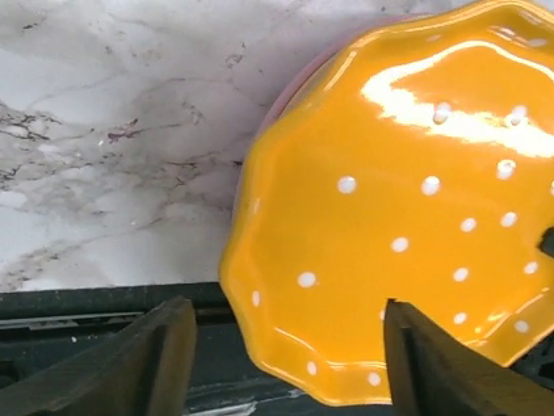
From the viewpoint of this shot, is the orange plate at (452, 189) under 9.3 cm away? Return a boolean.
False
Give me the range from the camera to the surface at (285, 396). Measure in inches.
13.2 in.
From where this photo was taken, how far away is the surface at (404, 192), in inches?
8.6 in.
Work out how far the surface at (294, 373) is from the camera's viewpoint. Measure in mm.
233 mm.
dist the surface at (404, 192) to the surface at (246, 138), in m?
0.084 m.
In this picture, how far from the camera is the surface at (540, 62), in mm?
203 mm.
